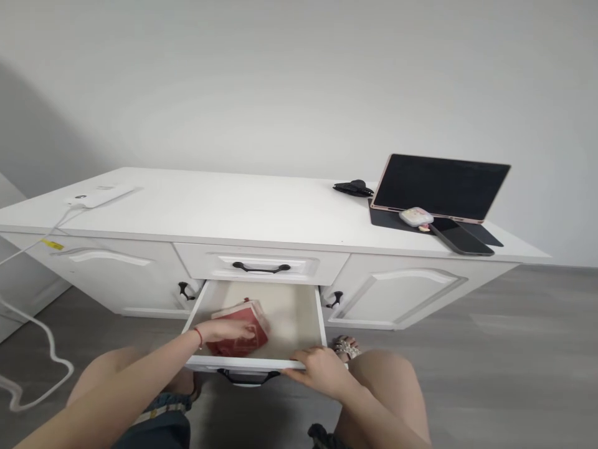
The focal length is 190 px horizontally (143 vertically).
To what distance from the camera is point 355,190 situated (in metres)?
0.632

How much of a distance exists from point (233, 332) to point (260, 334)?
0.670 feet

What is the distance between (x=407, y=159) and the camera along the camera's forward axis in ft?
1.712

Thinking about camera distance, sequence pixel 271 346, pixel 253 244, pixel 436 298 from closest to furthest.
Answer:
pixel 253 244 → pixel 271 346 → pixel 436 298

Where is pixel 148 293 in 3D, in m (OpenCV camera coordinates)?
(-0.516, 0.312, 0.605)

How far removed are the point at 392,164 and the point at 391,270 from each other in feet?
1.185

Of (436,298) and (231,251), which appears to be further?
(436,298)

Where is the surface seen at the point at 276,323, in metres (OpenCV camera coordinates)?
(-0.071, 0.396, 0.575)

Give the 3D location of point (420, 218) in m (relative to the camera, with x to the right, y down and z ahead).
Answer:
(0.280, -0.020, 0.487)

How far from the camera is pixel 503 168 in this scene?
0.515 m

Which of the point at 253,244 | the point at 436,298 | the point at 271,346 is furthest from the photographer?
the point at 436,298

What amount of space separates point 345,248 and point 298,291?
39.8 cm

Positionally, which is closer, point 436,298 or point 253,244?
point 253,244

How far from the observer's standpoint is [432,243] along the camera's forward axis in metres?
0.443

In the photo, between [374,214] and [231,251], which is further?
[374,214]

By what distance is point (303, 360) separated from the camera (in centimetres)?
36.7

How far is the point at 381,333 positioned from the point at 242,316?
666 millimetres

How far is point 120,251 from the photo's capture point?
419mm

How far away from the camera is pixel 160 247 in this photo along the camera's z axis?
0.409 meters

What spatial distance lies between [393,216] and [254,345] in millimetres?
595

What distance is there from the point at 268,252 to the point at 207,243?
5.27 inches

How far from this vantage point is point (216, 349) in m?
0.481

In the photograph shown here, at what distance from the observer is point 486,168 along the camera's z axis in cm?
50.4
